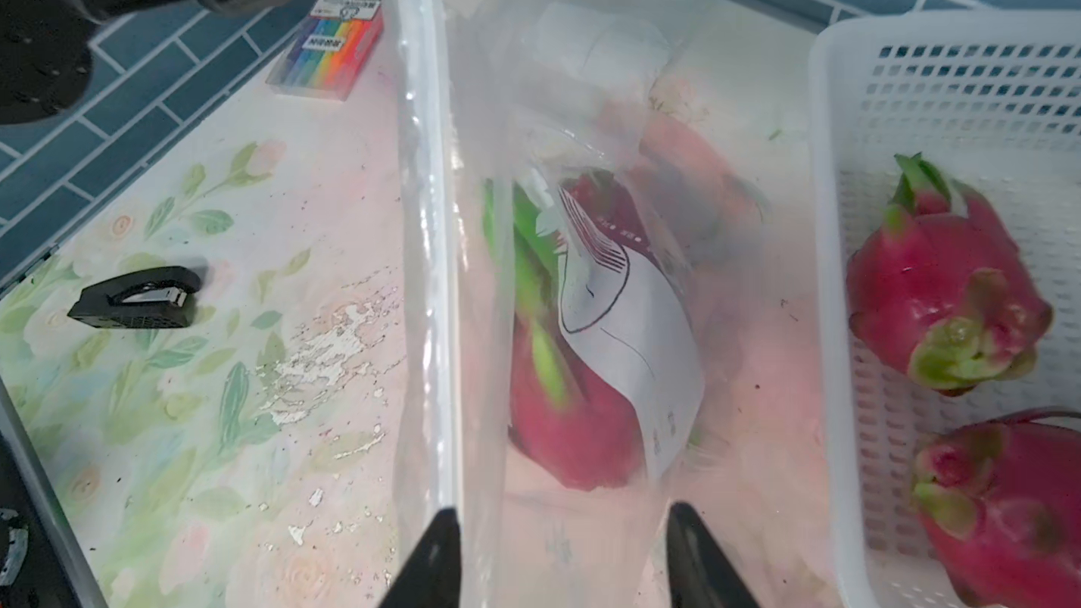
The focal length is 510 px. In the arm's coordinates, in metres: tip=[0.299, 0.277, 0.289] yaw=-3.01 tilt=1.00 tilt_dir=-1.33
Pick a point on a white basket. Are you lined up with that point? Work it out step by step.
White basket: at (839, 315)
Spot straight below the gripper: (620, 549)
Offset right in the picture ~ 0.124 m
Offset up in the picture ~ 0.099 m
Picture right, in the arm's axes = (cos(yaw), sin(yaw)) = (cos(-3.01), sin(-3.01)) = (-0.991, -0.131)
Picture up, in the arm's axes = (-sin(yaw), cos(yaw)) = (0.131, -0.991)
Move = offset right * picture right + offset up * picture up = 0.124 * (-0.991, -0.131) + 0.099 * (0.131, -0.991) = (-0.110, -0.114) m
Goal = tip + move = (0.299, 0.277) + (-0.110, -0.114) = (0.189, 0.163) m
Length of the move = sqrt((-0.110)**2 + (-0.114)**2) = 0.158 m
Lined up (within 0.02 m)? 0.158 >= 0.02, so no
